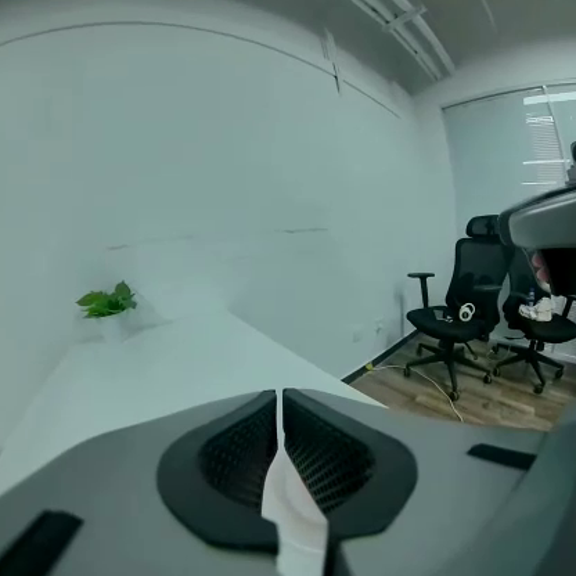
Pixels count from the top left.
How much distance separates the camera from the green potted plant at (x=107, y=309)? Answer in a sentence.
The distance from the camera to the green potted plant at (x=107, y=309) is 53.1 centimetres.
